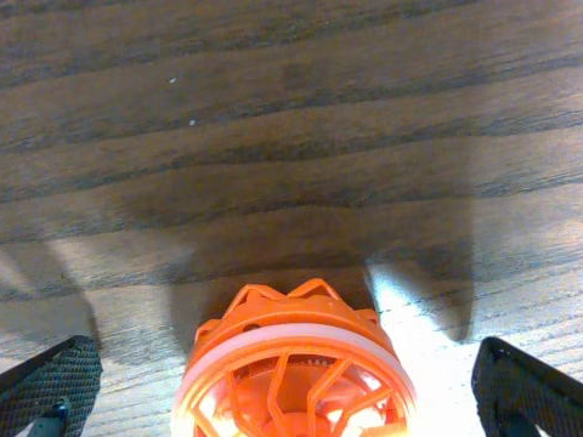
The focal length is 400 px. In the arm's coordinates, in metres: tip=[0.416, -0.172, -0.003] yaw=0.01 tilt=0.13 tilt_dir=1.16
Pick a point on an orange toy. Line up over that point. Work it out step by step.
Orange toy: pixel (295, 363)
Going straight down, the gripper lands at: (276, 358)
Offset right in the image: about 0.002 m
Offset up in the image: about 0.013 m
Image right, in the arm's axes = (cos(yaw), sin(yaw)) = (cos(0.01), sin(0.01)) = (1.000, 0.010)
Image up, in the arm's axes = (-sin(yaw), cos(yaw)) = (-0.010, 1.000)
Move = offset right * image right + offset up * image up = 0.002 * (1.000, 0.010) + 0.013 * (-0.010, 1.000) = (0.002, 0.013) m
New position = tip + move = (0.416, -0.172) + (0.002, 0.013) = (0.418, -0.159) m
Length of the move = sqrt(0.002^2 + 0.013^2) = 0.013 m
Already lined up (within 0.02 m)? 0.013 < 0.02, so yes
